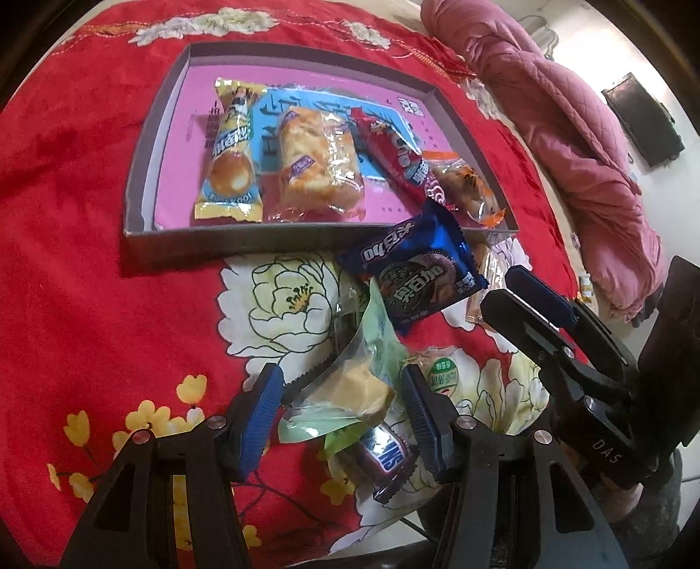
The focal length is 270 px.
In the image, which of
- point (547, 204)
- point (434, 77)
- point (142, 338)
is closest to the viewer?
point (142, 338)

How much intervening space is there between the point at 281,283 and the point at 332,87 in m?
0.22

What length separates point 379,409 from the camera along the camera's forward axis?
0.11 metres

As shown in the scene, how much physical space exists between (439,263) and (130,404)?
0.17 meters

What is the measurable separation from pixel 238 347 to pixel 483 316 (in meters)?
0.12

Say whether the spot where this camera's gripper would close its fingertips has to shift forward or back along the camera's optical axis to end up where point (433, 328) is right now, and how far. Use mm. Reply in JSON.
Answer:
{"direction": "forward", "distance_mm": 50}

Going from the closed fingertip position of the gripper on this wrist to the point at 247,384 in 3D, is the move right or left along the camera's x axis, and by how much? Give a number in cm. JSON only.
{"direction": "left", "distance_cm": 4.7}

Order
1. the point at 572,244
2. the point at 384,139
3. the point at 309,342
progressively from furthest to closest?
the point at 572,244 > the point at 384,139 > the point at 309,342

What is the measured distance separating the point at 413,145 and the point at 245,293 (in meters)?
0.21

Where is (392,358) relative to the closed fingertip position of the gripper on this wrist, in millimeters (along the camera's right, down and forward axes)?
(24, -6, 0)

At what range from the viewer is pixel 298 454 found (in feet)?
0.39

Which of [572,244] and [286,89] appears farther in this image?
[572,244]

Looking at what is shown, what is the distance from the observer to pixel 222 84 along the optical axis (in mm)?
127

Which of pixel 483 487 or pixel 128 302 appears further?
pixel 128 302

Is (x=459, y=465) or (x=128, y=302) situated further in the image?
(x=128, y=302)

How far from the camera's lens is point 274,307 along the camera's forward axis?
0.14m

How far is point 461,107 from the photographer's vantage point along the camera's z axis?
31.8 centimetres

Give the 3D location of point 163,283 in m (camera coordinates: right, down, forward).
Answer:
(-0.092, -0.008, 0.115)

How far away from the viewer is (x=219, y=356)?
0.395ft

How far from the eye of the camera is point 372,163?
0.20 metres

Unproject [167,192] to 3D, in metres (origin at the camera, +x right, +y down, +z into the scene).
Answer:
(-0.105, -0.063, 0.126)

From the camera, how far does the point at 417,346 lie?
170 millimetres

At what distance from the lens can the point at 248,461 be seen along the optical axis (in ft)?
0.22

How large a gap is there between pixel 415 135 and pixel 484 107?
0.34 m

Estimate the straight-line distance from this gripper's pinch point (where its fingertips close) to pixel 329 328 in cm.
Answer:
2.9

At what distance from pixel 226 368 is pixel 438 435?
0.10m

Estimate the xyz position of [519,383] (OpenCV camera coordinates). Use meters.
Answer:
(0.155, 0.074, 0.195)
